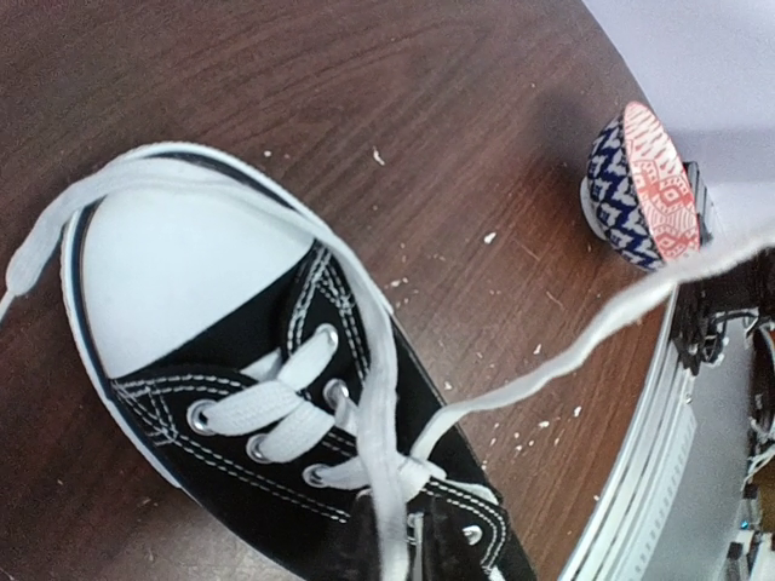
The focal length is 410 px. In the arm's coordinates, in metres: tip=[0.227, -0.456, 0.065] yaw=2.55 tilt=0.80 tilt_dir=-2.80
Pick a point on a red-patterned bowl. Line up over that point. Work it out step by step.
Red-patterned bowl: pixel (636, 190)
Spot straight below the gripper: (402, 513)
Offset right in the image ≈ 0.141 m
Offset up in the image ≈ 0.127 m
Image right, in the arm's axes = (cos(yaw), sin(yaw)) = (cos(2.55), sin(2.55)) = (-0.830, 0.558)
Image up, in the arm's axes = (-sin(yaw), cos(yaw)) = (-0.558, -0.830)
Move = offset right × image right + offset up × image up = 0.141 × (-0.830, 0.558) + 0.127 × (-0.558, -0.830) = (-0.188, -0.027) m
Target = tip + move = (0.227, -0.456) + (-0.188, -0.027) = (0.039, -0.483) m
Length of the move = √((-0.188)² + (-0.027)²) = 0.190 m
Lined up before moving (within 0.02 m)? 0.190 ≥ 0.02, so no
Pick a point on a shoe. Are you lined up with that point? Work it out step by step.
Shoe: pixel (246, 351)
Spot straight below the gripper: (402, 513)
Offset right in the image ≈ -0.036 m
Offset up in the image ≈ 0.041 m
Image right, in the arm's axes = (cos(yaw), sin(yaw)) = (cos(2.55), sin(2.55)) = (-0.830, 0.558)
Image up, in the arm's axes = (-sin(yaw), cos(yaw)) = (-0.558, -0.830)
Move = offset right × image right + offset up × image up = -0.036 × (-0.830, 0.558) + 0.041 × (-0.558, -0.830) = (0.007, -0.054) m
Target = tip + move = (0.227, -0.456) + (0.007, -0.054) = (0.234, -0.510) m
Length of the move = √(0.007² + (-0.054)²) = 0.054 m
Lined up (within 0.02 m)? 0.054 ≥ 0.02, so no
